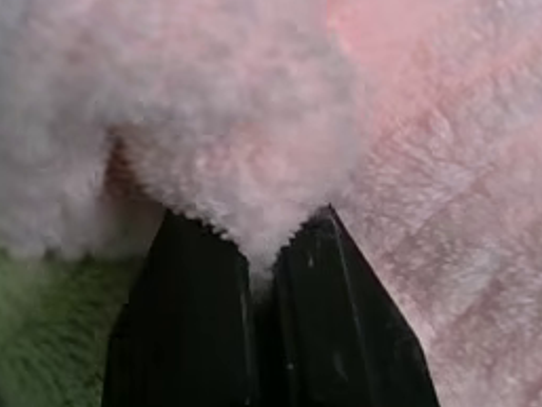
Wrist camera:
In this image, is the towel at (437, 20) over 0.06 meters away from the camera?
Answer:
Yes.
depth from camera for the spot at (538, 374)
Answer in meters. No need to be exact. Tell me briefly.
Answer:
It's 0.14 meters away.
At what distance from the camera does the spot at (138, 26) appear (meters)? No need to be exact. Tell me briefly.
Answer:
Approximately 0.10 meters.
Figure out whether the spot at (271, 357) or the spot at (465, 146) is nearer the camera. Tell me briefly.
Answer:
That's the spot at (271, 357).
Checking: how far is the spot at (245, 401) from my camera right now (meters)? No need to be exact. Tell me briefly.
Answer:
0.08 meters from the camera.
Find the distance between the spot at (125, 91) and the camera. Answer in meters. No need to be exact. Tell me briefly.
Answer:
I'd estimate 0.09 meters.
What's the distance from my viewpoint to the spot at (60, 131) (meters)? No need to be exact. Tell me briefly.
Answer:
I'd say 0.10 meters.
